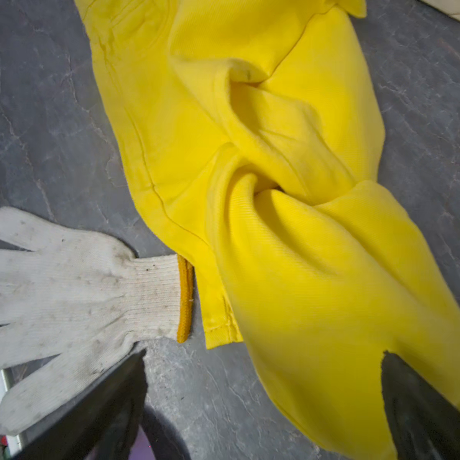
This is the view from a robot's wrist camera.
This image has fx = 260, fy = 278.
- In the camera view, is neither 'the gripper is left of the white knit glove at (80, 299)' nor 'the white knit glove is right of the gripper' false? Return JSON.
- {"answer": "no"}
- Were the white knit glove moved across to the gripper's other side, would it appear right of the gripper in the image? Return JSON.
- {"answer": "yes"}
